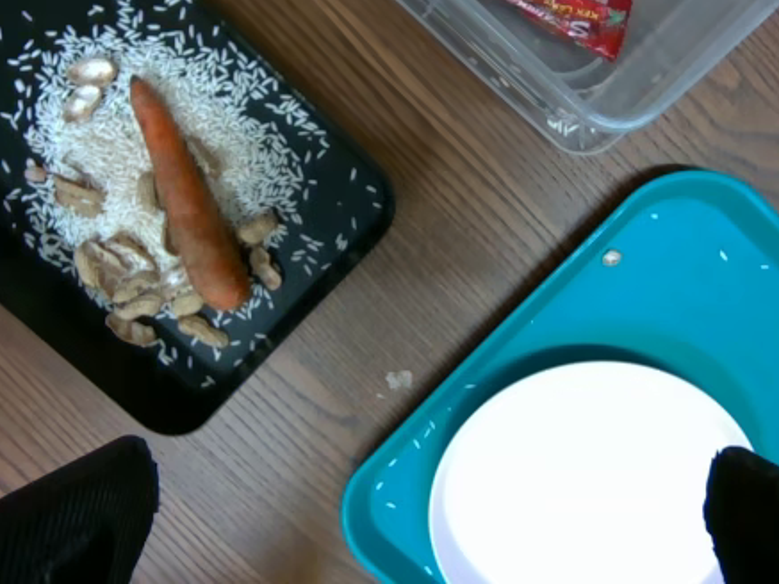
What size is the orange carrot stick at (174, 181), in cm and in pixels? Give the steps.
Actual span ~ 12.8 cm
Opposite edges: (130, 89), (235, 307)
Apparent span = sqrt((235 - 130)**2 + (307 - 89)**2) = 242 px
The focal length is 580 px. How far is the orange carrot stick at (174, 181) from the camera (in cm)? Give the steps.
Distance = focal length * actual span / apparent span = 580 * 12.8 / 242 = 30.7 cm
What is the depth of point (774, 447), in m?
0.331
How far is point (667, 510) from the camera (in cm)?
33.4
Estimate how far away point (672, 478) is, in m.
0.331
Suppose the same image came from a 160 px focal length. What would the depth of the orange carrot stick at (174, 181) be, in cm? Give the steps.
Distance = focal length * actual span / apparent span = 160 * 12.8 / 242 = 8.5 cm
